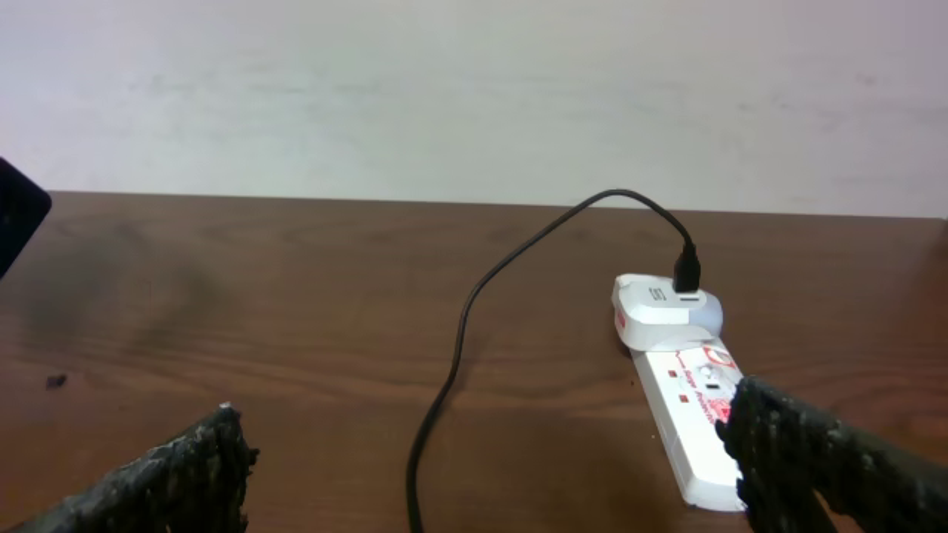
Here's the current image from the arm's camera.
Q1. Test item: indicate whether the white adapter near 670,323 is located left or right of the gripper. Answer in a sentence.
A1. To grasp the white adapter near 670,323, the jaws have to slide right.

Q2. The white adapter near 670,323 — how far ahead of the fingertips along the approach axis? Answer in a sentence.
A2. The remaining forward travel before the fingers are even with the white adapter near 670,323 is 205 mm.

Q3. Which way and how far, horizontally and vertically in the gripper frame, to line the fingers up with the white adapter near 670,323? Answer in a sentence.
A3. To line the gripper up with the white adapter near 670,323 in its own frame, it should move 133 mm to the right and 98 mm down.

